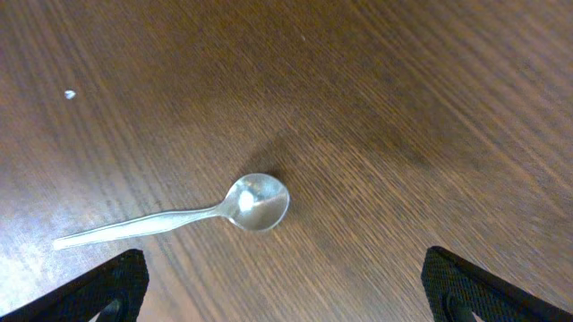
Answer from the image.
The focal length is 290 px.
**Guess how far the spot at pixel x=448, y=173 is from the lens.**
Around 13.1 centimetres.

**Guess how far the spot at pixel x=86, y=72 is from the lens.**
Around 16.9 centimetres.

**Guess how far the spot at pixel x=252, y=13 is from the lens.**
Around 15.4 centimetres.

